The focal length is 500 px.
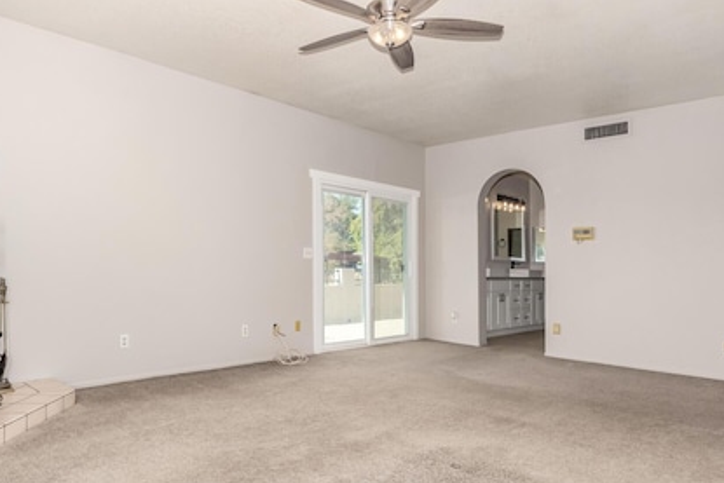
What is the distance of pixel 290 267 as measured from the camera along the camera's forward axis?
5.49m

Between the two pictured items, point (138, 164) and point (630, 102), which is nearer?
point (138, 164)

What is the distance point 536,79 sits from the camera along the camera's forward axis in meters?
4.82

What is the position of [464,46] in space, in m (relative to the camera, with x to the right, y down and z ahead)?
(0.78, -1.52, 4.08)

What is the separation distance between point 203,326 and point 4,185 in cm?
201

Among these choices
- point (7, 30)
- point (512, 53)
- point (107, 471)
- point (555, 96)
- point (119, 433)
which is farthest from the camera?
point (555, 96)

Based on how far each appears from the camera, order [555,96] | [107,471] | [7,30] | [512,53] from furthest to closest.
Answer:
1. [555,96]
2. [512,53]
3. [7,30]
4. [107,471]

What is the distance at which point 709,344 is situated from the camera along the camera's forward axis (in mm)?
5245

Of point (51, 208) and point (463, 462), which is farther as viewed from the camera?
point (51, 208)

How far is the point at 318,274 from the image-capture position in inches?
227

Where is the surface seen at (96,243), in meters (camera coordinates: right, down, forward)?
(-2.17, 0.02, 3.94)

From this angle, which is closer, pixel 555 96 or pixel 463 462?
pixel 463 462

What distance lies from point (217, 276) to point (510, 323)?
514 cm

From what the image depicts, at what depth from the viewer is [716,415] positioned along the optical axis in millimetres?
3737

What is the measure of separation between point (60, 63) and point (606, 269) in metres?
5.72

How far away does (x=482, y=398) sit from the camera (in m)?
3.99

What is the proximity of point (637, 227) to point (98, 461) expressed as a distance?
5.51 metres

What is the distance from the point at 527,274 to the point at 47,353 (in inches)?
279

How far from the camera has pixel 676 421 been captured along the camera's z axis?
3560 mm

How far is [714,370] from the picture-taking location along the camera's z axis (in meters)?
5.20

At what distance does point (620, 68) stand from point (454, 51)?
5.05ft

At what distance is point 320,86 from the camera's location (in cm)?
494

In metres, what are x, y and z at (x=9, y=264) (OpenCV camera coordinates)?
(-2.56, 0.17, 3.46)
